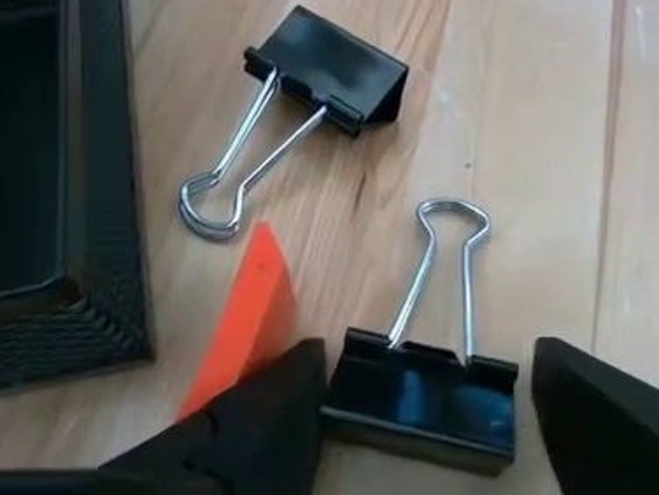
Depth check: which is nearer the camera, the black binder clip at (x=414, y=399) or point (x=437, y=244)?

black binder clip at (x=414, y=399)

Where along the depth axis is point (x=575, y=151), counting from the camera (centimetres)? Just the number.

12.8

I'm trying to figure out if point (x=221, y=18) or point (x=416, y=325) is closer to the camera. Which?

point (x=416, y=325)

Point (x=533, y=83) — depth (centimetres)? Just the number.

13.7

Does the camera see point (x=149, y=71) at a greater distance than point (x=605, y=488)?

Yes.

What is the direct line distance between point (x=416, y=325) and the black binder clip at (x=414, y=399) (centimetres)? Just the number.

1.9

